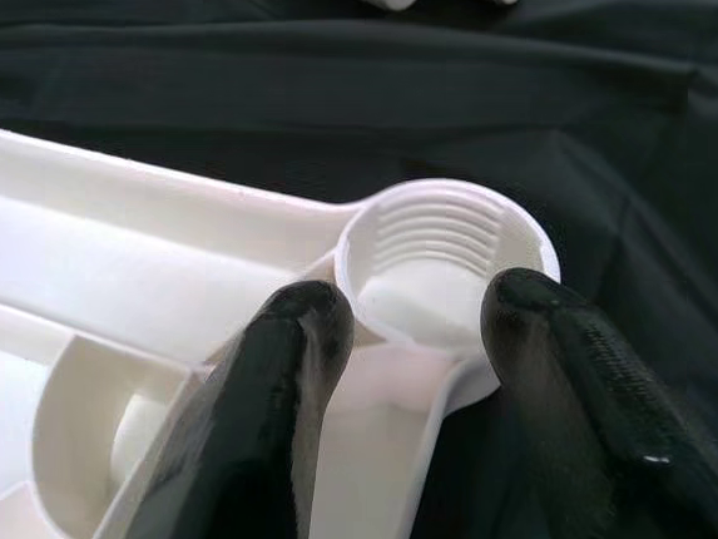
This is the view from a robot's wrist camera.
Say whether pixel [249, 233] is located less than 90mm from the camera that shot this.
nope
Pixel [556, 162] farther than the threaded socket seen at [432, 270] by? Answer in a sentence.
Compared with the threaded socket seen at [432, 270], pixel [556, 162] is farther from the lens by 37mm.
Is pixel [288, 253] out past 110mm from the camera?
yep
Determine whether pixel [109, 52] is positioned at a distance of less than 100mm from the camera.
nope
What depth does the camera see pixel [708, 413] at? Answer in a sentence.
Pixel [708, 413] appears at a camera distance of 132mm.
how far apart pixel [140, 342] and the threaded socket seen at [432, 270]
Answer in a sentence.
Taking depth into account, pixel [140, 342] and the threaded socket seen at [432, 270] are 89mm apart.
What's the depth to pixel [140, 342]? Answer in a sentence.
The picture puts pixel [140, 342] at a depth of 141mm.
how far away is pixel [338, 95] from the camera in this shot
Answer in a sentence.
The picture puts pixel [338, 95] at a depth of 224mm.
